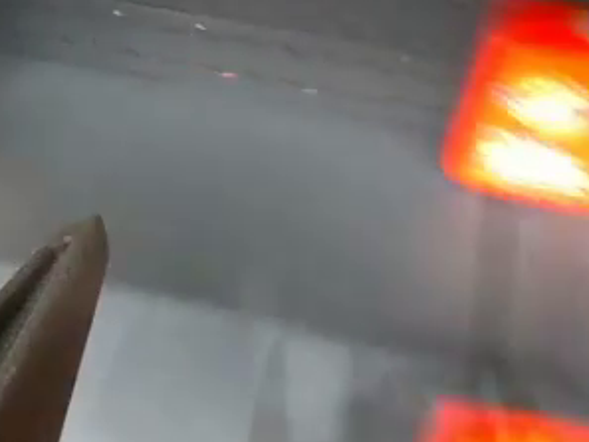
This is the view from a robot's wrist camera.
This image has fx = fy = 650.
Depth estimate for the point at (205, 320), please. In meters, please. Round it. 0.35 metres.
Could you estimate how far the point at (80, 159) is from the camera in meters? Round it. 0.42 metres.
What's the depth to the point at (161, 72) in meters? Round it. 0.47 metres.
